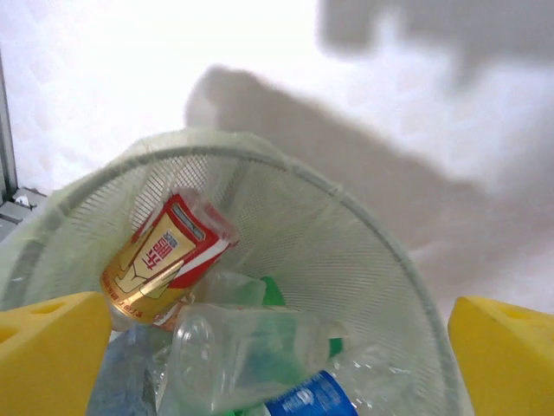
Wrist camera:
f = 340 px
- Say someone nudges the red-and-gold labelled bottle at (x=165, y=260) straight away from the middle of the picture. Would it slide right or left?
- Left
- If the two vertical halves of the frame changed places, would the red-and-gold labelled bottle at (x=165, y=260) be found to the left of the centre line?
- No
